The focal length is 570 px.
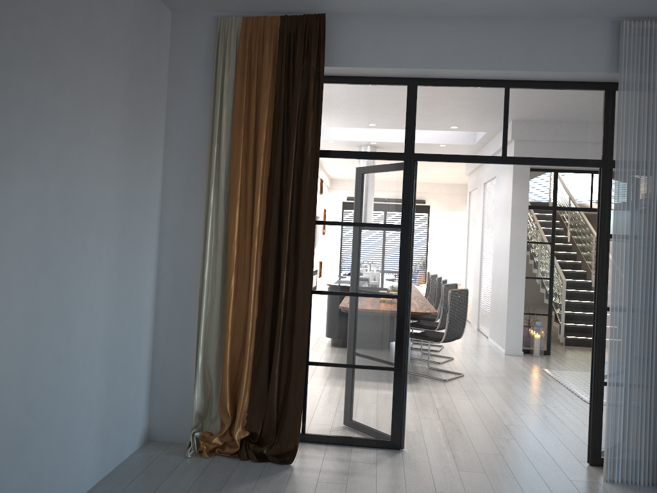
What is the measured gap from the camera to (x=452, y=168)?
13.3 m

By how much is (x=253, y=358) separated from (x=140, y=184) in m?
1.39

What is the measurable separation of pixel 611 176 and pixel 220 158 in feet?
9.05

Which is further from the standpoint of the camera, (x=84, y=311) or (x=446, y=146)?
(x=446, y=146)

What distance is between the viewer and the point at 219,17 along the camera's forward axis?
13.3 feet

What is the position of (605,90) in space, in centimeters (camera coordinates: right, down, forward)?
(197, -100, 403)

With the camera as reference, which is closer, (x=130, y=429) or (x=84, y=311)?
(x=84, y=311)

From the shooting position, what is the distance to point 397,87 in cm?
417

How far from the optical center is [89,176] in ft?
10.1

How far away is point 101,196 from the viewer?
10.6 feet

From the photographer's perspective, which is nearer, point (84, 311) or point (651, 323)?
point (84, 311)

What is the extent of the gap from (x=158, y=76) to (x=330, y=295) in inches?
77.2

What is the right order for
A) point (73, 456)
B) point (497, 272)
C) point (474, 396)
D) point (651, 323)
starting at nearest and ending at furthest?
point (73, 456)
point (651, 323)
point (474, 396)
point (497, 272)

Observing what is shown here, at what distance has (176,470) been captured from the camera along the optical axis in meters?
3.55

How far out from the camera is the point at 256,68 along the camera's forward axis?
398 centimetres

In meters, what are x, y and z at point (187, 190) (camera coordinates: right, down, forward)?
(-1.01, -0.29, 4.07)

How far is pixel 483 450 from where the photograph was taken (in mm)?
4188

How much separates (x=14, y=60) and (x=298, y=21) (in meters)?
2.04

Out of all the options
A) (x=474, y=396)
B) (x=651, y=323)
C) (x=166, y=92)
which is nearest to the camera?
(x=651, y=323)

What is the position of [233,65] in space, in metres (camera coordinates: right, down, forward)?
(-0.67, -1.18, 4.02)

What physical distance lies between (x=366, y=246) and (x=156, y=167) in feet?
5.23

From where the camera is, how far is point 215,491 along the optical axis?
3.29m

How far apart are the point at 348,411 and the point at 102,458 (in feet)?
5.49
